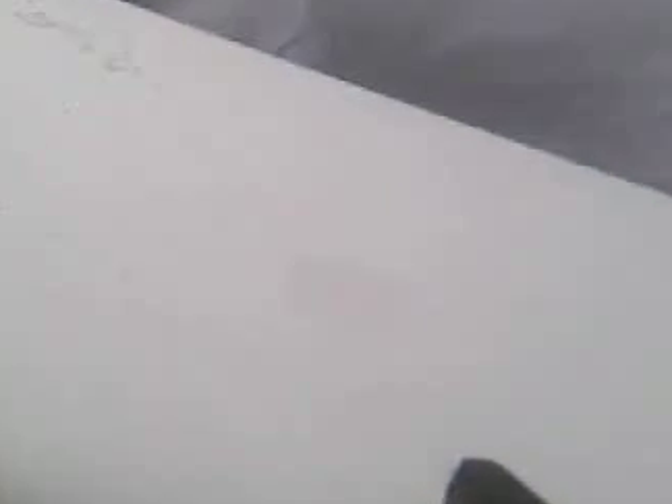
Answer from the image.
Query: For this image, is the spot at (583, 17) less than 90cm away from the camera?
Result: yes
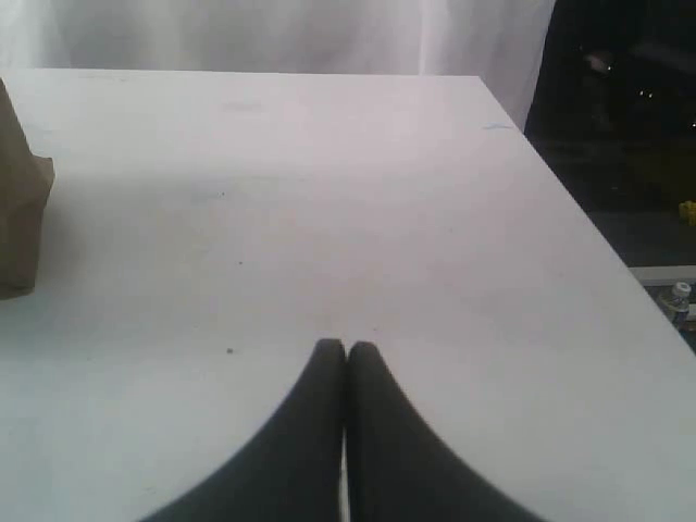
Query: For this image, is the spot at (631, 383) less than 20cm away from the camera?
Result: no
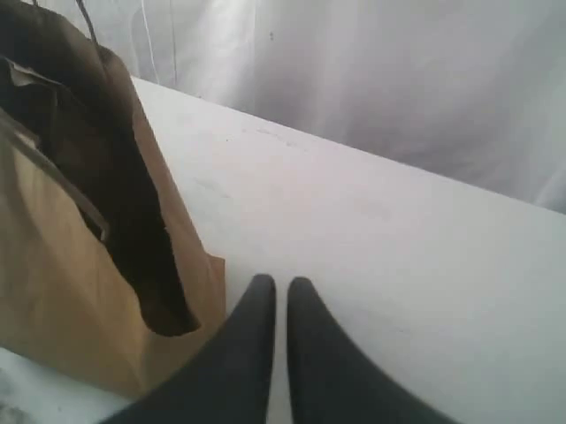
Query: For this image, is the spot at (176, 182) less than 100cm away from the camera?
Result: yes
